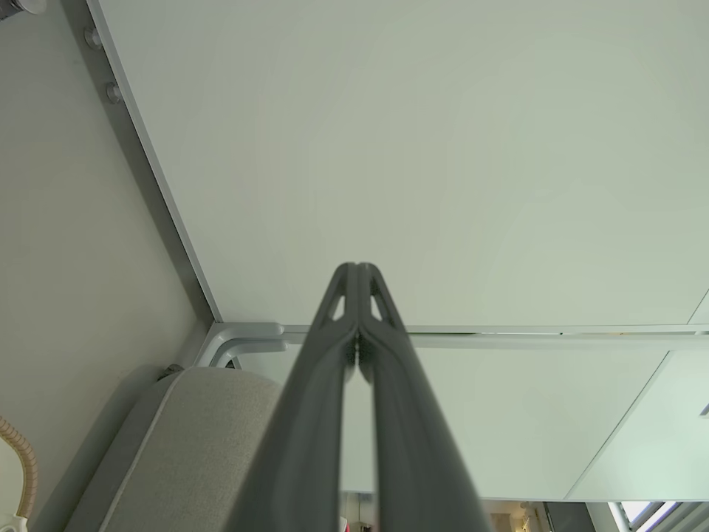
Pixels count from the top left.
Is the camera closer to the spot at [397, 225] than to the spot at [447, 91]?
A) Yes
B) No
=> B)
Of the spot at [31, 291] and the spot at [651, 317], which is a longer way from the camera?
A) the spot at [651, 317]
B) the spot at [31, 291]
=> A)
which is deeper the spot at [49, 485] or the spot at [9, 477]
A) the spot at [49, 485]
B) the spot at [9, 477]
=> A)
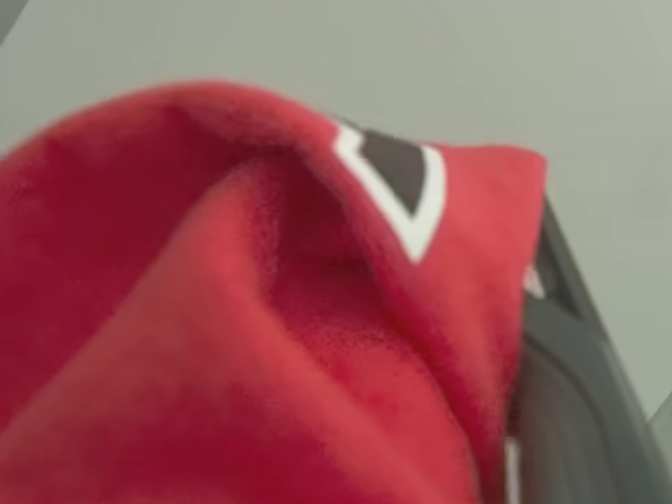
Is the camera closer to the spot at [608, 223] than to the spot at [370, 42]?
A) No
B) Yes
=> A)
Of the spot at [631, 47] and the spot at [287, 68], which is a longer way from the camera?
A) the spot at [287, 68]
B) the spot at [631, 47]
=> B)
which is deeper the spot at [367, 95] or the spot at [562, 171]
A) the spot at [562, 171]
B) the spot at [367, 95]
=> A)
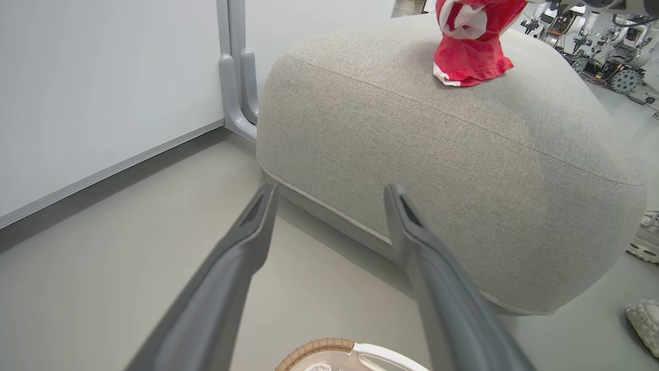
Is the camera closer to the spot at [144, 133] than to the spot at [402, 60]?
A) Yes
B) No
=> B)
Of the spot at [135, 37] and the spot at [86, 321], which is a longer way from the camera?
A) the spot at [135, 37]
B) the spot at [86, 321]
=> A)
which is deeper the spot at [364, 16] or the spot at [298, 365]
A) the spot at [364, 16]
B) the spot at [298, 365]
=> A)
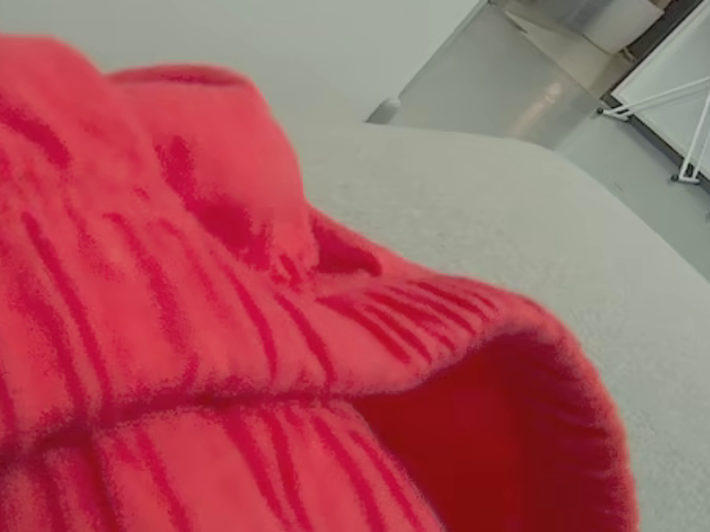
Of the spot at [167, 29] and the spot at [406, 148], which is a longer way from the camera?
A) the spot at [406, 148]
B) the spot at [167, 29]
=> B)
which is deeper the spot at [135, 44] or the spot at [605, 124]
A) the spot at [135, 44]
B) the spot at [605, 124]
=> B)
